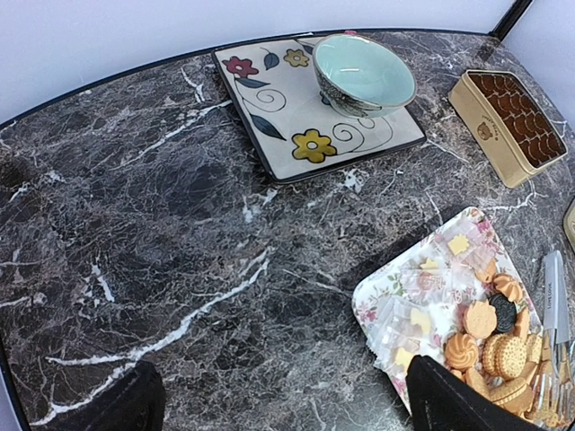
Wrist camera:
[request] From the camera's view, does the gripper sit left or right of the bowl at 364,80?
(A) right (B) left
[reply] B
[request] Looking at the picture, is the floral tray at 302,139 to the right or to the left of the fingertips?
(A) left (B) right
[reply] B
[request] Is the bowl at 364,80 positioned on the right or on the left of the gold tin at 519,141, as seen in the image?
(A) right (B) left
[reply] B
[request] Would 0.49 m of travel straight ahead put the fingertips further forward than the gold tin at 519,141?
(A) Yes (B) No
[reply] A
